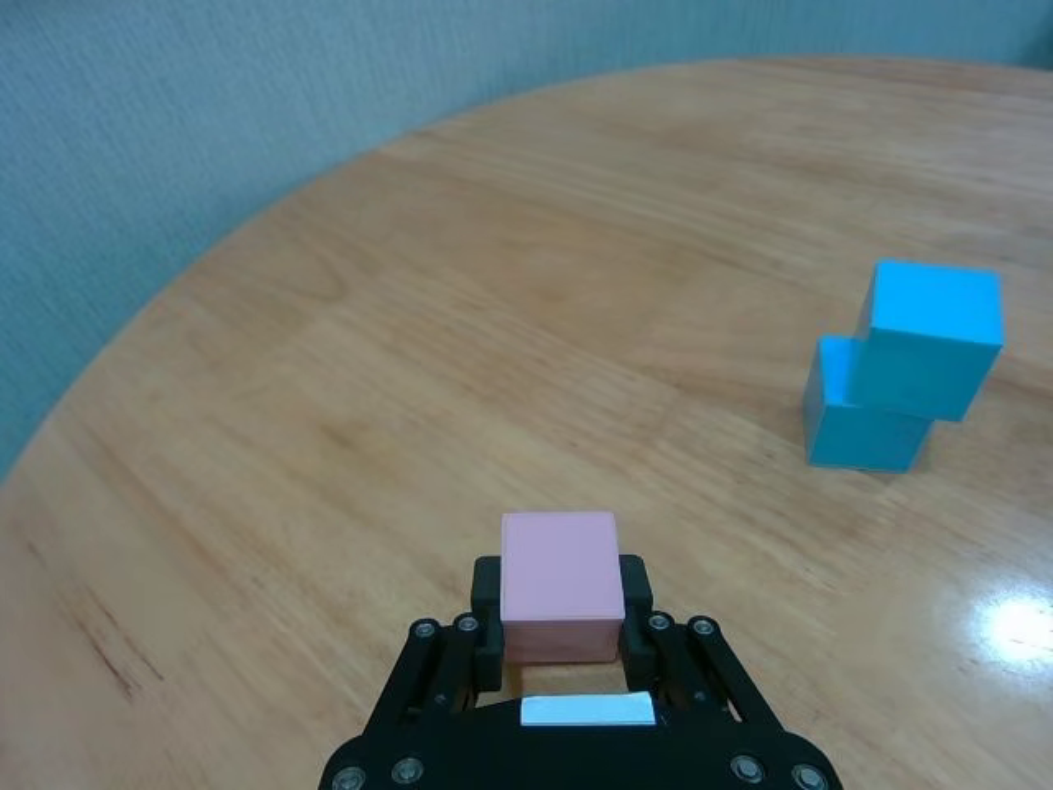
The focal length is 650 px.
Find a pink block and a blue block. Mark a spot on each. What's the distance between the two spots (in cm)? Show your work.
Pink block: pixel (561, 575), depth ≈ 16.3 cm
Blue block: pixel (930, 321), depth ≈ 16.5 cm
Difference in the image plane ≈ 11.5 cm
Depth difference = 16.5 - 16.3 = 0.2 cm
Total distance = sqrt(difference in the image plane^2 + depth difference^2) = sqrt(11.5^2 + 0.2^2) = 11.5 cm
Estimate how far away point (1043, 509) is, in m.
0.190
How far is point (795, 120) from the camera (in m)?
0.359
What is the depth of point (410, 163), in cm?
39.2
